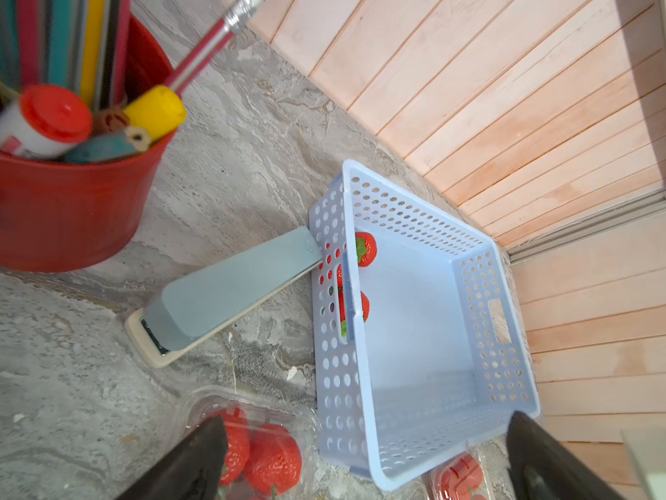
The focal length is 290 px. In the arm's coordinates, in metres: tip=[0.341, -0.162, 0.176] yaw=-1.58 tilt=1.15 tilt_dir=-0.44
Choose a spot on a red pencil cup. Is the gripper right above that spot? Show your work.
Red pencil cup: at (48, 216)
Spot straight below the gripper: (206, 430)
Error right in the image ≈ -0.106 m
Error up in the image ≈ 0.075 m
Image right, in the arm's axes = (cos(yaw), sin(yaw)) = (cos(-1.58), sin(-1.58)) = (-0.009, -1.000)
Image up, in the arm's axes = (-sin(yaw), cos(yaw)) = (1.000, -0.009)
Move = error right × image right + error up × image up = -0.106 × (-0.009, -1.000) + 0.075 × (1.000, -0.009) = (0.076, 0.105) m
New position = tip + move = (0.341, -0.162) + (0.076, 0.105) = (0.417, -0.057) m
Length of the move = √(0.076² + 0.105²) = 0.130 m
Lined up (within 0.02 m)? 0.130 ≥ 0.02, so no
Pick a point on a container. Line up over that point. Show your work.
Container: at (425, 380)
Spot straight below the gripper: (206, 430)
Error right in the image ≈ 0.254 m
Error up in the image ≈ 0.053 m
Image right, in the arm's axes = (cos(yaw), sin(yaw)) = (cos(-1.58), sin(-1.58)) = (-0.009, -1.000)
Image up, in the arm's axes = (-sin(yaw), cos(yaw)) = (1.000, -0.009)
Move = error right × image right + error up × image up = 0.254 × (-0.009, -1.000) + 0.053 × (1.000, -0.009) = (0.051, -0.254) m
New position = tip + move = (0.341, -0.162) + (0.051, -0.254) = (0.392, -0.416) m
Length of the move = √(0.051² + (-0.254)²) = 0.259 m
Already lined up (within 0.02 m)? 0.259 ≥ 0.02, so no
